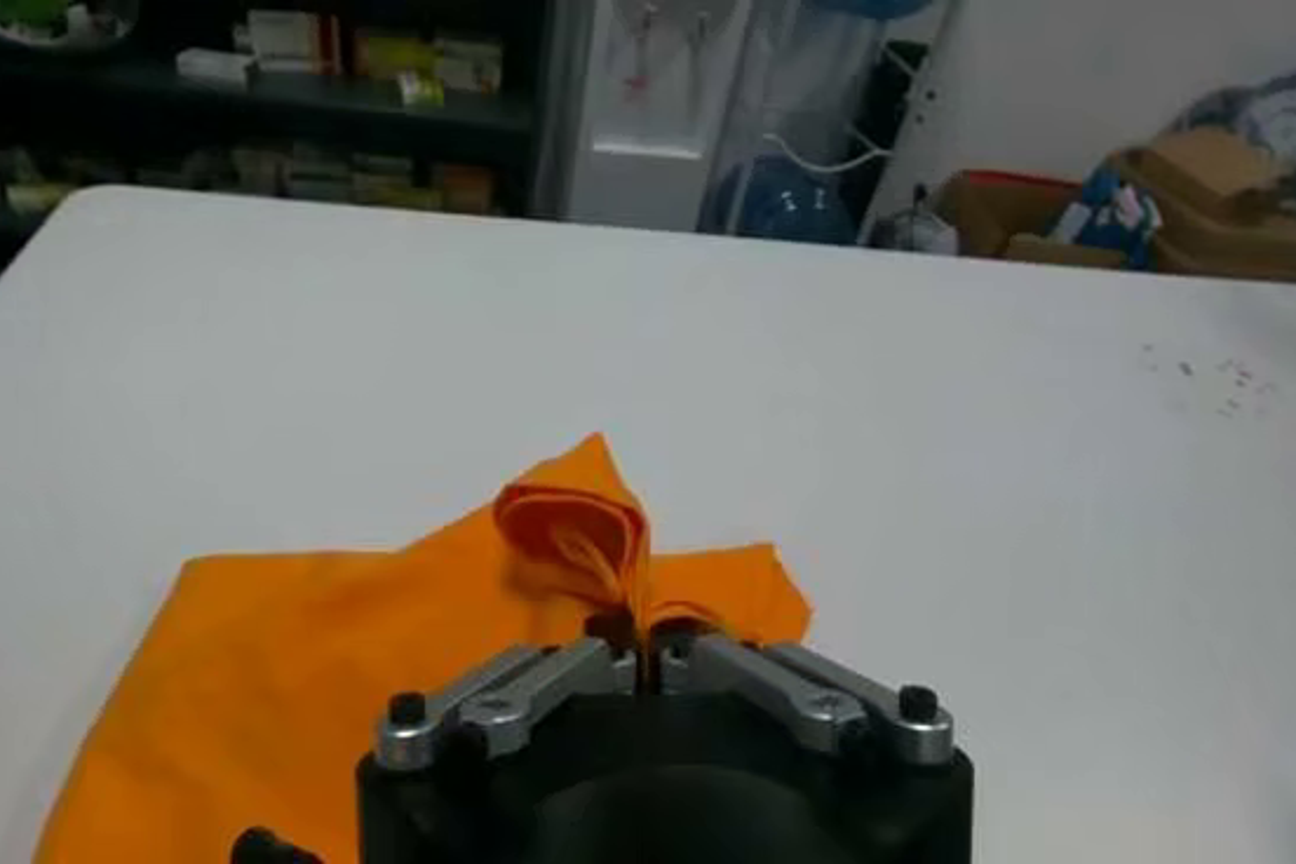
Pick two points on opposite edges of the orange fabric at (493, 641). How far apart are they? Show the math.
Real size ≈ 30.3 cm
Opposite edges: (70, 774), (774, 554)
Apparent size = sqrt((774 - 70)^2 + (774 - 554)^2) = 738 px
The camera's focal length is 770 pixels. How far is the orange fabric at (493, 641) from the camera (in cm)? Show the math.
Distance from the camera = focal length * real size / apparent size = 770 * 30.3 / 738 = 31.6 cm
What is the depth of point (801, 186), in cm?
184.1
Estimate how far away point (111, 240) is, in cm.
51.4
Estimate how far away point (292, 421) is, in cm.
42.4
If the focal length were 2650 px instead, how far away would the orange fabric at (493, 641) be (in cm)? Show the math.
Distance from the camera = focal length * real size / apparent size = 2650 * 30.3 / 738 = 108.8 cm
